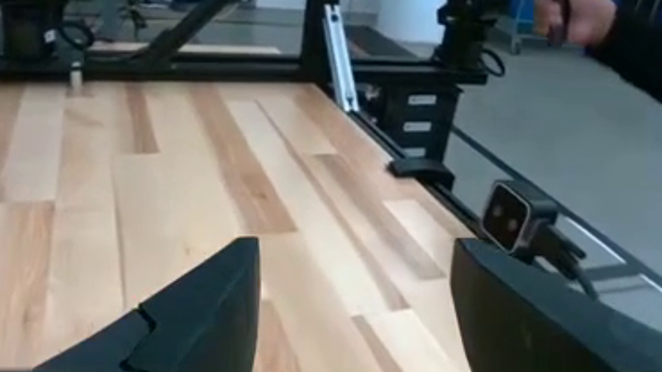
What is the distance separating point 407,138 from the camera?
0.882m

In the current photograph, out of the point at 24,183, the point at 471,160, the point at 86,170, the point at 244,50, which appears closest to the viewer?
the point at 24,183

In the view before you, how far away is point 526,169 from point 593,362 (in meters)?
2.893

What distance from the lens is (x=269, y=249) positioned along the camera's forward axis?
422 mm

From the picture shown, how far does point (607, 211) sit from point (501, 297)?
2697 mm

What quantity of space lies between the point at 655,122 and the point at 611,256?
1.967 m

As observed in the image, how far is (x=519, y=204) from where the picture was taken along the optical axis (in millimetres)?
435

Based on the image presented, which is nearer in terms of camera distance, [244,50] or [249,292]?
[249,292]

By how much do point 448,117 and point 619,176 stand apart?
233.2 centimetres

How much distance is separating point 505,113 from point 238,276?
11.784 feet

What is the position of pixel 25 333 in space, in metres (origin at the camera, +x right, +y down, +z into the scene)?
(-0.169, 0.082, 0.315)

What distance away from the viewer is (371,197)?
20.37 inches

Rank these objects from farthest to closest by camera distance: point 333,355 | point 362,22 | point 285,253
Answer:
point 362,22 → point 285,253 → point 333,355

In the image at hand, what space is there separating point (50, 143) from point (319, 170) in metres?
0.252

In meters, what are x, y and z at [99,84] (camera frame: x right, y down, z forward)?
(-0.280, -0.122, 0.684)

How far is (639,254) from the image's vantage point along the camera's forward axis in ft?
7.337

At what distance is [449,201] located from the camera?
533mm

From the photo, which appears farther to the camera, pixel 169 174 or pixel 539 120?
pixel 539 120

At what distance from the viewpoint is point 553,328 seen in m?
0.073

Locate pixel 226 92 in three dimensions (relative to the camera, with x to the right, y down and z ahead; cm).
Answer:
(-13.1, -11.8, 71.6)

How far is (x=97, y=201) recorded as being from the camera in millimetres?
448

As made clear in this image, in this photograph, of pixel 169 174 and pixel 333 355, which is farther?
pixel 169 174

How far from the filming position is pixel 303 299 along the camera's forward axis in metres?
0.376
